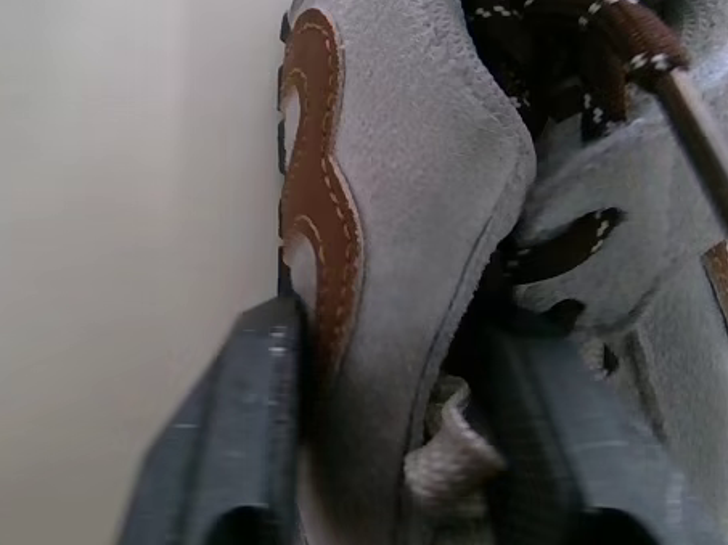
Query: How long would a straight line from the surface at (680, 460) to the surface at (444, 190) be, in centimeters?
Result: 4.9 centimeters.
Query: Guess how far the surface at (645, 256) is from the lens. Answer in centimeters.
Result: 8.0 centimeters.
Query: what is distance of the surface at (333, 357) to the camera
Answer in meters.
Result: 0.081 meters.
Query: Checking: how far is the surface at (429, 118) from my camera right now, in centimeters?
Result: 7.6 centimeters.
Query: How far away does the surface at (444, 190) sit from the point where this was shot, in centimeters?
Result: 7.4 centimeters.
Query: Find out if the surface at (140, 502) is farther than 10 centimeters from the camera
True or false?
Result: False.
